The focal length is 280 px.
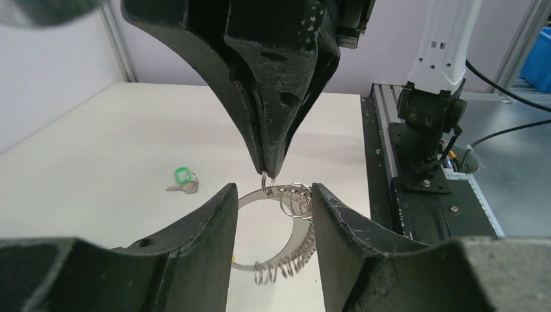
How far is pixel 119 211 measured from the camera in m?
0.418

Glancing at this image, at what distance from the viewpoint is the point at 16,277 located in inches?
1.23

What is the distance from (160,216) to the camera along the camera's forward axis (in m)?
0.409

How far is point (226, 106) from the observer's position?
0.409 ft

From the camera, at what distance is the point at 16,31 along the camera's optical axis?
0.549 m

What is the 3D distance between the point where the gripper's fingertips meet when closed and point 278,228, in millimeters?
250

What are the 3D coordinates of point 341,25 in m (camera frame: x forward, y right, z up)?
(0.106, 0.024, 0.050)

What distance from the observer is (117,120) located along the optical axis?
0.635 meters

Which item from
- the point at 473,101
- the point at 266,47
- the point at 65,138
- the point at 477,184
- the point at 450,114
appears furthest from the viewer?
the point at 473,101

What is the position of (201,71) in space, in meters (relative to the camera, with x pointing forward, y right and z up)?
(0.105, -0.029, 0.032)

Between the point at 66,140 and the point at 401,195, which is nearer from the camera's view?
the point at 401,195

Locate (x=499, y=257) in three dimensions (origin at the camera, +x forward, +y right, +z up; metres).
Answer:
(0.032, 0.026, -0.012)

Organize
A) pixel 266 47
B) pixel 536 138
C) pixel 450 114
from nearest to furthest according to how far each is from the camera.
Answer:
pixel 266 47, pixel 450 114, pixel 536 138

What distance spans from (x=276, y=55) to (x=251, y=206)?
1.188 feet

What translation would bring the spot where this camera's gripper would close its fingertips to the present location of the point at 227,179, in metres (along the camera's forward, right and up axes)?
(0.319, -0.083, -0.019)

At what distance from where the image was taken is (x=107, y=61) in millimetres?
778

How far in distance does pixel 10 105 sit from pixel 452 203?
0.817 m

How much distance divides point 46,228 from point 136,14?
0.457 m

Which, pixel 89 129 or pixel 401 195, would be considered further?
pixel 89 129

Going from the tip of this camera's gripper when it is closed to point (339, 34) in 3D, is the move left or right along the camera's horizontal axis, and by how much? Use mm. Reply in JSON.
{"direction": "right", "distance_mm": 26}

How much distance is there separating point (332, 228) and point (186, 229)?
4.7 centimetres

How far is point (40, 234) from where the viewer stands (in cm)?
38.7

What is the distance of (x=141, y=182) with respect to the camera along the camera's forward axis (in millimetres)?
468

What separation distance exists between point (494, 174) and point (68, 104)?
35.74 inches

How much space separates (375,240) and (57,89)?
803 mm

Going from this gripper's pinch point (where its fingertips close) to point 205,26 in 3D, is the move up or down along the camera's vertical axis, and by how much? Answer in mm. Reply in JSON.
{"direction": "up", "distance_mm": 54}

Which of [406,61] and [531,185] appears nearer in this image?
[531,185]
